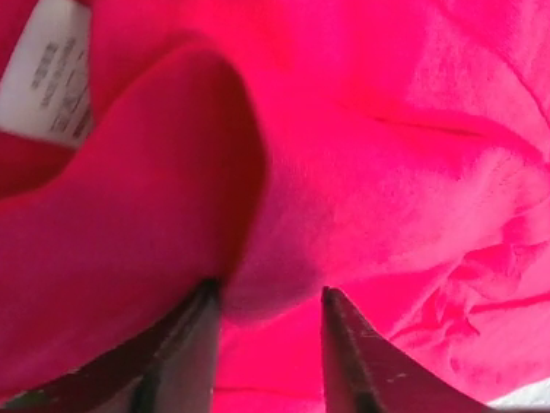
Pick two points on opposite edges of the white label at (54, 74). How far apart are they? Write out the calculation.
Real size ≈ 2.5 cm
Edge pixels: (34, 137), (79, 3)
Size in pixels = √((79 - 34)² + (137 - 3)²) = 141 px
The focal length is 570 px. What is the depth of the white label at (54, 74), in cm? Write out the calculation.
Depth = focal length · real size / size in pixels = 570 · 2.5 / 141 = 10.1 cm
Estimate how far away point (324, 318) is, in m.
0.14
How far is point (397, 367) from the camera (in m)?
0.09
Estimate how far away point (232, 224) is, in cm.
13.2
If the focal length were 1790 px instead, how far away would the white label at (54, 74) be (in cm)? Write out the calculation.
Depth = focal length · real size / size in pixels = 1790 · 2.5 / 141 = 31.7 cm
